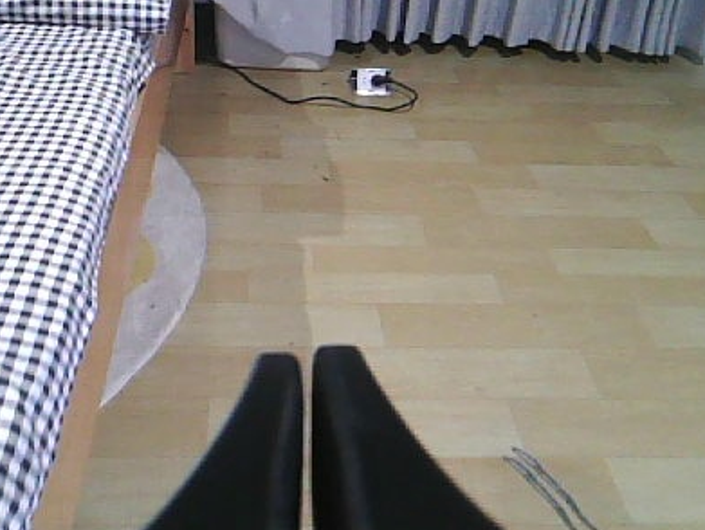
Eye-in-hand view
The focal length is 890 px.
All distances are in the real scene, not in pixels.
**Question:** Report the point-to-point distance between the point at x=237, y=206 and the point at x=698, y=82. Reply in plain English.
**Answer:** The vector from the point at x=237, y=206 to the point at x=698, y=82 has a length of 161 cm.

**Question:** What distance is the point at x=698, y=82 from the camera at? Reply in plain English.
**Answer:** The distance from the camera to the point at x=698, y=82 is 277 cm.

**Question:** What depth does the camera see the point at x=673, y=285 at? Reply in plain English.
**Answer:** The distance from the camera to the point at x=673, y=285 comes out to 184 cm.

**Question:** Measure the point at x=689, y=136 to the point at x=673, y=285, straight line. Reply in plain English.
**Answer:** The vector from the point at x=689, y=136 to the point at x=673, y=285 has a length of 76 cm.

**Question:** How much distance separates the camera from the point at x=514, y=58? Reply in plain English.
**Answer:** Relative to the camera, the point at x=514, y=58 sits at a depth of 284 cm.

